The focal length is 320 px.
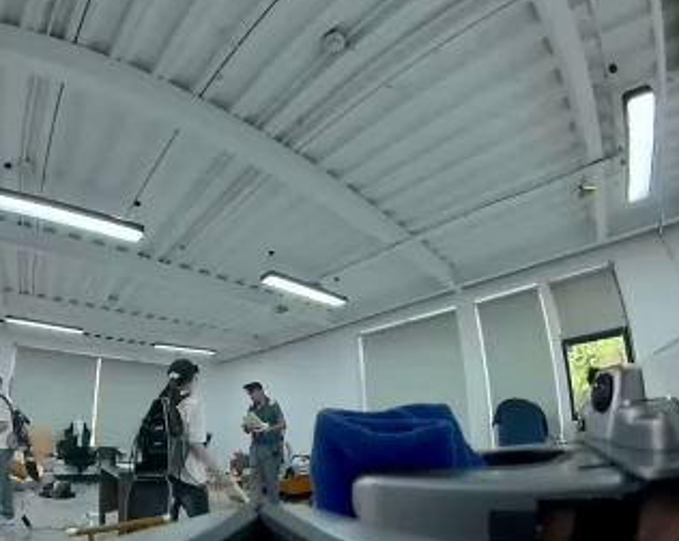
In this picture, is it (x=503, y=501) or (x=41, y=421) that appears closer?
(x=503, y=501)

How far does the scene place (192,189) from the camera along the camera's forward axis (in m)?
2.412

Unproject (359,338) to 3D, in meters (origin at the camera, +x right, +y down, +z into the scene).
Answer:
(0.332, 1.027, 5.011)

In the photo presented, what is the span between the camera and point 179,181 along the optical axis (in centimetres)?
230.2

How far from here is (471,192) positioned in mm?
2878

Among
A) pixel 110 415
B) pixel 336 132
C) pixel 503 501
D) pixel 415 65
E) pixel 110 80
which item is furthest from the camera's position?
pixel 110 415

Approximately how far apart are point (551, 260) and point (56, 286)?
614.7 cm

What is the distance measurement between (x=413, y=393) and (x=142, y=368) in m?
4.510

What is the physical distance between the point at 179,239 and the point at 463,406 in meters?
3.813

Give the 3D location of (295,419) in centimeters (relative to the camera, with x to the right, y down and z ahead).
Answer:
(-67.6, 250.7, 507.1)

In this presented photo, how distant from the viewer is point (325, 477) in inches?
4.63

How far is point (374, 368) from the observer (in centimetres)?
473.9

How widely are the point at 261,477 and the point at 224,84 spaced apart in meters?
3.715

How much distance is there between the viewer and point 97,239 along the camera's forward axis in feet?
8.696

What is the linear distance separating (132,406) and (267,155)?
16.215 feet

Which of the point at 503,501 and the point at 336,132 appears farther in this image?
the point at 336,132

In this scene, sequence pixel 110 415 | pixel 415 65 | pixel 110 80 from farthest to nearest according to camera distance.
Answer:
pixel 110 415 > pixel 415 65 > pixel 110 80

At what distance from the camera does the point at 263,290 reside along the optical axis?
13.701 ft

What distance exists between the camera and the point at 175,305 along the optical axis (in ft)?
14.289

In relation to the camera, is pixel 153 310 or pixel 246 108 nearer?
pixel 246 108

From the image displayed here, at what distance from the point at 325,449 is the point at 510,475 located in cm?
7.2

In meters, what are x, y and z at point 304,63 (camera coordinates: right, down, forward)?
(-0.144, -1.143, 1.724)

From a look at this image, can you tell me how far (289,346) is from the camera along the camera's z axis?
5.698 metres
